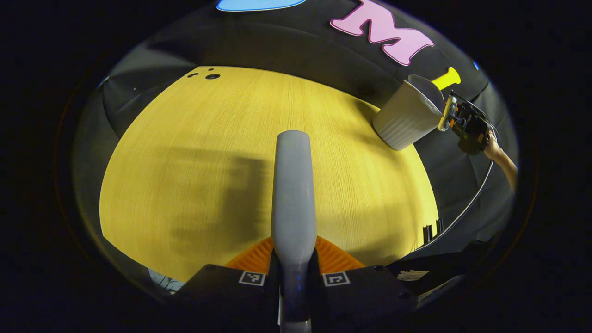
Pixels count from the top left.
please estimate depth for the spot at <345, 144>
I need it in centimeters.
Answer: Roughly 36.9 centimeters
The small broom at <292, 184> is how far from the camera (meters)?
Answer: Roughly 0.124 meters
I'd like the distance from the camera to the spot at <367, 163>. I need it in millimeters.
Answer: Roughly 366 millimeters
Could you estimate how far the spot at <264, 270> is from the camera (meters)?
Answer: Roughly 0.078 meters
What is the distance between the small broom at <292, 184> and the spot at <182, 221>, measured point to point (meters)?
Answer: Roughly 0.194 meters
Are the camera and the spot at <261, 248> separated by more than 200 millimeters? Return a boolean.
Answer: False
